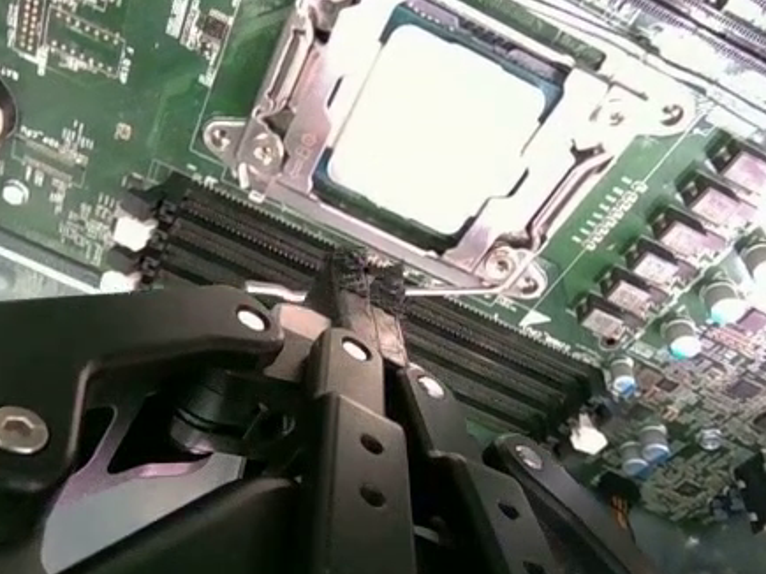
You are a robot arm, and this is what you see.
The span of the dull silver-grey square cpu at pixel (x=448, y=106) from edge to edge is 1.7 in.
Between the green circuit board at pixel (x=67, y=36) and the dull silver-grey square cpu at pixel (x=448, y=106), the distance is 3.8 in.
